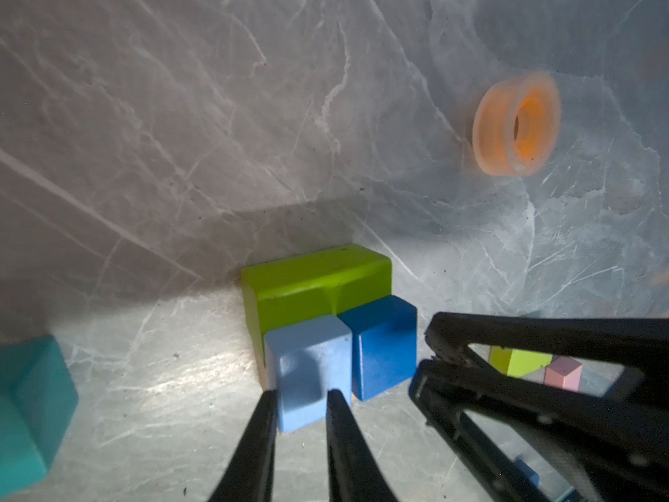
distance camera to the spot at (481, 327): 11.5 centimeters
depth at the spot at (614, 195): 28.2 centimeters
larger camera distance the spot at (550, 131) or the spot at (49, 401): the spot at (550, 131)
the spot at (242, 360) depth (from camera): 13.2 centimeters
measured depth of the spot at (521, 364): 23.7 centimeters
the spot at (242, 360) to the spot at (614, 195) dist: 34.2 centimeters
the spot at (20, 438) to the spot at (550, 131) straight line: 26.7 centimeters
